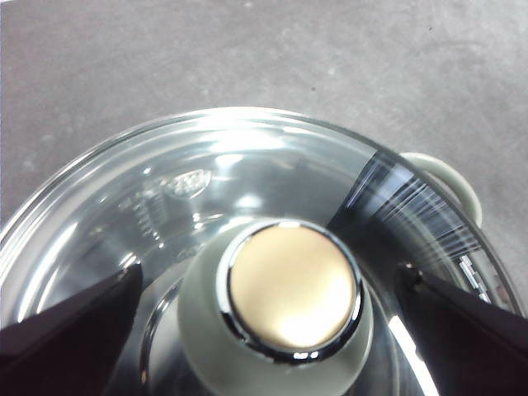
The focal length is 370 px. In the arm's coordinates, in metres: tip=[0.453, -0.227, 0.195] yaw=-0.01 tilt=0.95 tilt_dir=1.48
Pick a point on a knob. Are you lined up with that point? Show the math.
Knob: at (292, 289)
Going straight down, the gripper lands at: (269, 274)
Offset right in the image ≈ 0.005 m
Offset up in the image ≈ -0.011 m
Image right, in the arm's axes = (cos(yaw), sin(yaw)) = (cos(-0.01), sin(-0.01)) = (1.000, -0.010)
Image up, in the arm's axes = (-sin(yaw), cos(yaw)) = (0.010, 1.000)
Move = offset right × image right + offset up × image up = 0.005 × (1.000, -0.010) + (-0.011) × (0.010, 1.000) = (0.005, -0.011) m
Goal = tip + move = (0.453, -0.227) + (0.005, -0.011) = (0.458, -0.238) m
Length of the move = √(0.005² + (-0.011)²) = 0.012 m
Lined up (within 0.02 m)? 0.012 < 0.02, so yes
